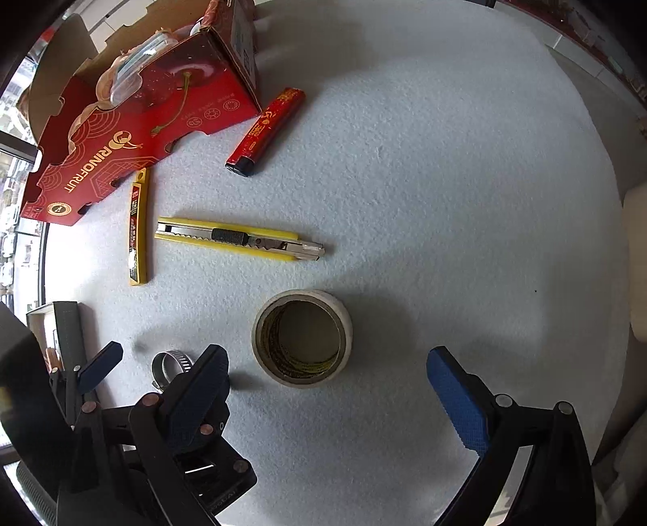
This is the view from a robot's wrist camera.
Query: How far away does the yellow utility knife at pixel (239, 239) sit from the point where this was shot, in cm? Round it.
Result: 14 cm
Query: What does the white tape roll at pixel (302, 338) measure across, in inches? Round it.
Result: 2 in
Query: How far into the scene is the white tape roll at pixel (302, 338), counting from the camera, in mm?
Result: 140 mm
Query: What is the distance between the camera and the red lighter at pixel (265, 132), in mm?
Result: 141 mm
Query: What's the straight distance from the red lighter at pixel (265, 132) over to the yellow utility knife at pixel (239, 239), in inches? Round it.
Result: 3 in
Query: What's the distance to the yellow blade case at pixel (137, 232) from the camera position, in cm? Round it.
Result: 15 cm
